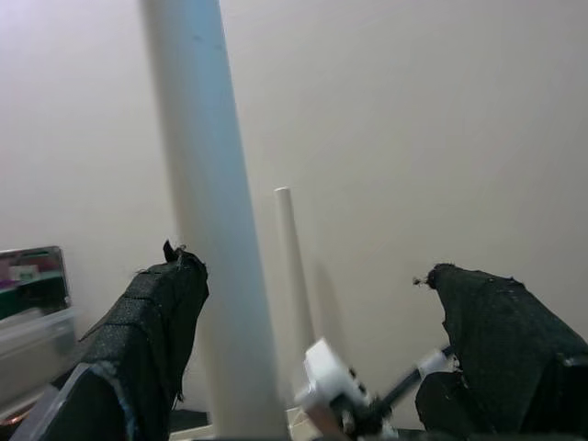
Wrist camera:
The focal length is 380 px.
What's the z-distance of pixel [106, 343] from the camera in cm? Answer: Approx. 6.3 cm
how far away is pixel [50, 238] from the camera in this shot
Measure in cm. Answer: Approx. 82.9 cm
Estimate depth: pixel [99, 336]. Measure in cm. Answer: Approx. 6.4 cm
